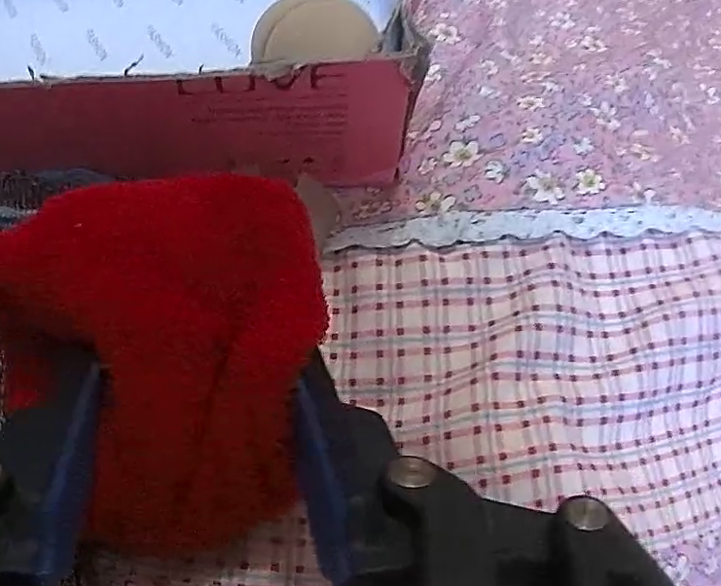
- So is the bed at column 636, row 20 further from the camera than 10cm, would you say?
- Yep.
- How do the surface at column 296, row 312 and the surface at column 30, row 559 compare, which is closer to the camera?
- Looks like the surface at column 30, row 559.
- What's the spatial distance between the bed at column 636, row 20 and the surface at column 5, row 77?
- I get 29.1cm.
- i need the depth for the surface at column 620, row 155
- It's 19.4cm away.
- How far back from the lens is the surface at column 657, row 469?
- I'd estimate 14.4cm.
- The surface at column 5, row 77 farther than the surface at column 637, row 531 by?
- The surface at column 5, row 77 is 6.1cm farther back.
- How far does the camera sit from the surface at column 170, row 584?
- I'd estimate 12.5cm.
